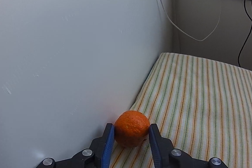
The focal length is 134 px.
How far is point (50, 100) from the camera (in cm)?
6.5
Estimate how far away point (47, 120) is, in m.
0.064
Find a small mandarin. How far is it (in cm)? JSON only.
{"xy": [132, 130], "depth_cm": 11.3}
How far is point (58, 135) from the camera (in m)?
0.073
